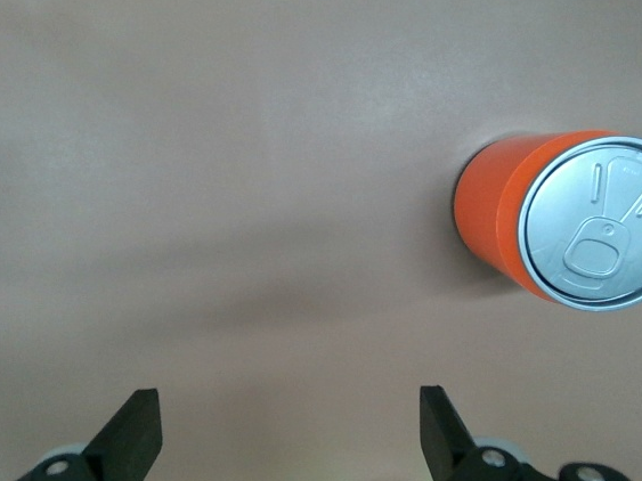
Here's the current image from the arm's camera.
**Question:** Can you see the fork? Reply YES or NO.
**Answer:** NO.

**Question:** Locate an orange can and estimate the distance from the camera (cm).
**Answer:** (574, 220), 41.3 cm

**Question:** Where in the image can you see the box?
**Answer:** I don't see any box in this image.

